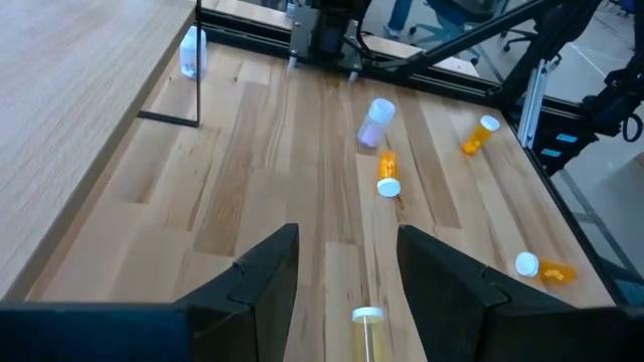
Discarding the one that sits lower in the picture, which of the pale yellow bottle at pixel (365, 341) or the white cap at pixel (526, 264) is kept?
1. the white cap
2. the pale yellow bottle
1.
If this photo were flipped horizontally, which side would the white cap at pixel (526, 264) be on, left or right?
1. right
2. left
2.
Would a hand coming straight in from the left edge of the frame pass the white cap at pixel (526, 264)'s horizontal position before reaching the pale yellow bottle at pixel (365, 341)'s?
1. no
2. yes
1.
